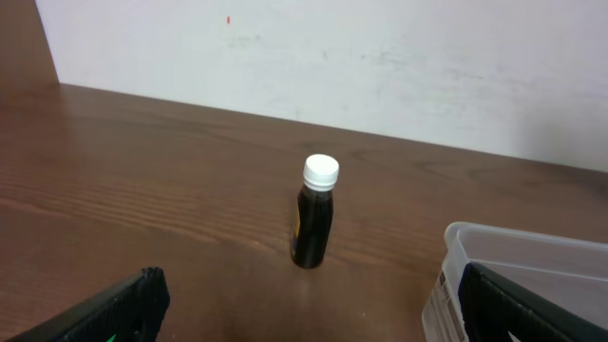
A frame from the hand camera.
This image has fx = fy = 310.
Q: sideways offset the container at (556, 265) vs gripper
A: 20.3 centimetres to the right
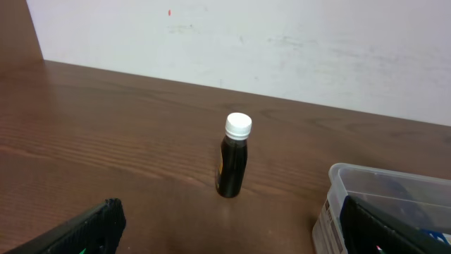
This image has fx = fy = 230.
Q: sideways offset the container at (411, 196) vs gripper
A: 20.2 centimetres to the right
